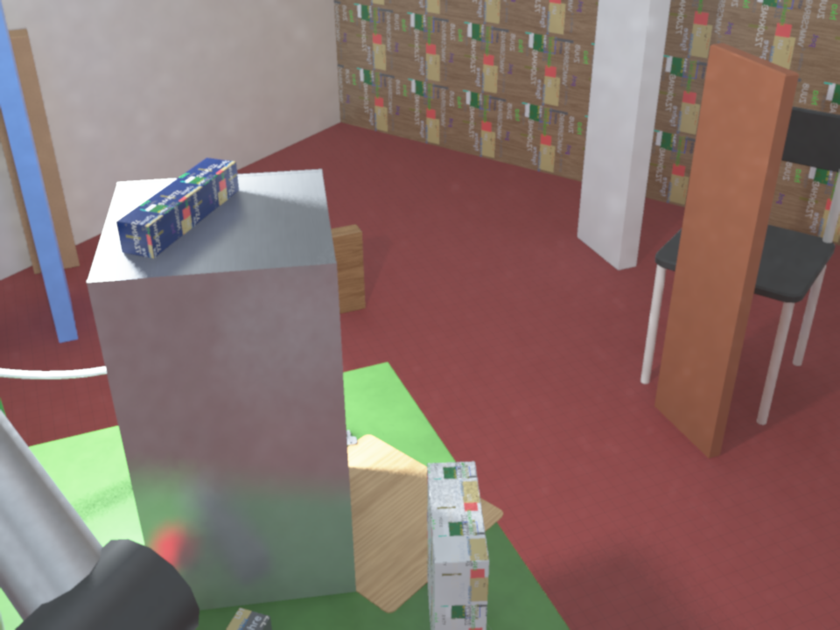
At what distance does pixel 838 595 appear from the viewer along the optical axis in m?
2.303

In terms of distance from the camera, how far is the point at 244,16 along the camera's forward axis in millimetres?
4330

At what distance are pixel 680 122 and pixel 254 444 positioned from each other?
10.997 ft

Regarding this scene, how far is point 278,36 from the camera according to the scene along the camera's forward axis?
14.943ft

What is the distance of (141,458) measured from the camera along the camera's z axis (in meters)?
1.097

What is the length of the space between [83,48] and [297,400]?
305.9cm

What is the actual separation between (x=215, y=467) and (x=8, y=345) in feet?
8.082

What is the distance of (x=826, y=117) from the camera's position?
2751 millimetres

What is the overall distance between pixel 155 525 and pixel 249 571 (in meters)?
0.143

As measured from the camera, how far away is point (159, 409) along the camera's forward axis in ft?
3.496

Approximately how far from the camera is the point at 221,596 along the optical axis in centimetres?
123.3

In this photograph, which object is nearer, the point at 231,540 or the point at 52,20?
the point at 231,540

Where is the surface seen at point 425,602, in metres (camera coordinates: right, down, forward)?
(0.008, 0.382, 1.252)

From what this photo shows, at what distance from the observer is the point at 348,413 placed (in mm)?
1602

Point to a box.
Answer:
[177, 207]

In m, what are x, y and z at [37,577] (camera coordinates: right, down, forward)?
(-0.242, 0.166, 0.594)

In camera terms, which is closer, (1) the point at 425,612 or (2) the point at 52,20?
(1) the point at 425,612

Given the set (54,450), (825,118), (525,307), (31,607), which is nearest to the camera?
(31,607)
